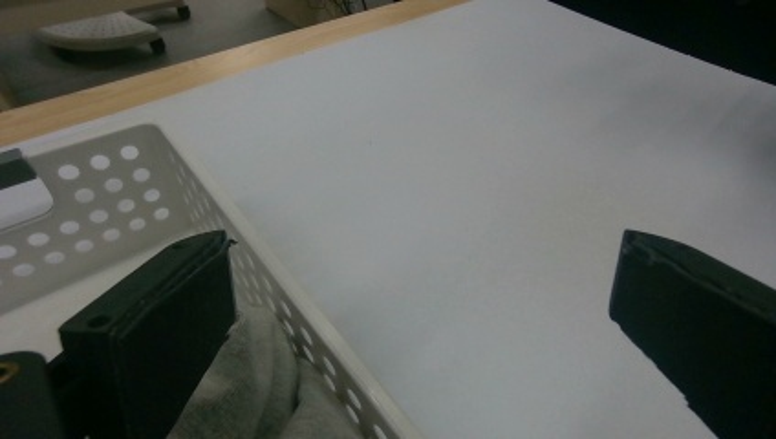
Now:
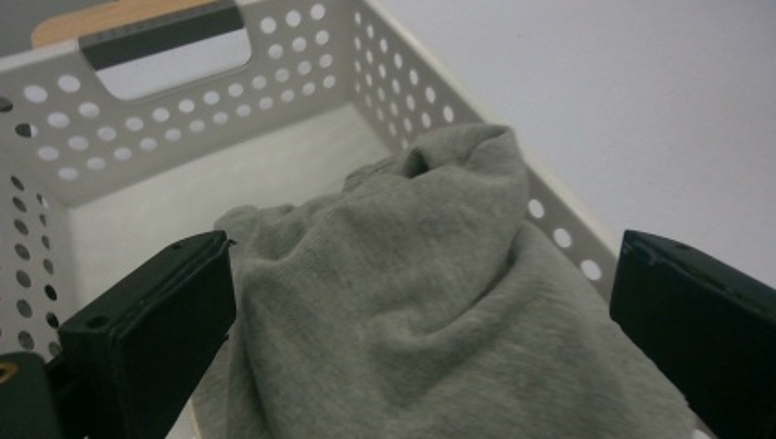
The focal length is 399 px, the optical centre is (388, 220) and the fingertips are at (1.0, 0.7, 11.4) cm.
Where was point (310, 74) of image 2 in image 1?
[135, 210]
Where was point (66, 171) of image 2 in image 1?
out of view
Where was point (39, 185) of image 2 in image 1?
out of view
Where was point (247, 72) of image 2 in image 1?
[50, 219]
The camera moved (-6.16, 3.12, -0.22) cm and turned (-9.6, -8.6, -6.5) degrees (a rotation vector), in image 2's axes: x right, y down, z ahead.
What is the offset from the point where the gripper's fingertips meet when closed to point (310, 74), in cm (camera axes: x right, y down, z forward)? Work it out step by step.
Match in image 1: (135, 210)
Lens distortion: small
Without the rotation = (135, 210) rotated by (9.6, 8.6, 6.5) degrees = (214, 122)
Parallax in x = 214 − 310 = -96 px
Pixels from centre = 214 − 388 = -174 px
Depth = (focal length × move right − pixels from centre × move ahead) / parallax = (399 × (-6.16) − (-174) × (-0.22)) / (-96) = (-2457.84 − 38.28) / (-96) = -2496.12 / (-96) = 26.0 cm
Right of the camera = (x − centre x) × depth / focal length = (310 − 388) × 26.0 / 399 = -5.1 cm
Down from the camera = (y − centre y) × depth / focal length = (74 − 220) × 26.0 / 399 = -9.5 cm
Offset = (right, down, depth) − fingertips = (-5.1, -9.5, 26.0) − (1.0, 0.7, 11.4) = (-6.1, -10.2, 14.6) cm
Would the fingertips close on that exact spot? no
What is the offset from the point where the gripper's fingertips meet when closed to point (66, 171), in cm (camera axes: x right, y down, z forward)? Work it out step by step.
Match in image 1: out of view, so can't triangulate
Estimated depth ≈ 22.3 cm
Right of the camera ≈ -18.2 cm
Down from the camera ≈ -2.8 cm
Offset = (right, down, depth) − fingertips = (-18.2, -2.8, 22.3) − (1.0, 0.7, 11.4) = (-19.2, -3.5, 10.9) cm
Would the fingertips close on that exact spot? no
